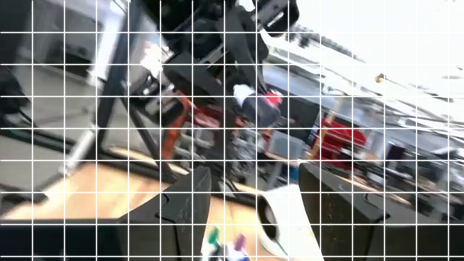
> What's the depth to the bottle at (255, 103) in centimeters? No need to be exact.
In camera coordinates, the bottle at (255, 103) has a depth of 16 centimeters.
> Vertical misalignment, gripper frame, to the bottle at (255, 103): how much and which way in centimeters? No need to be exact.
In the tool frame, the up-or-down offset from the tool line to the bottle at (255, 103) is 2 centimeters up.
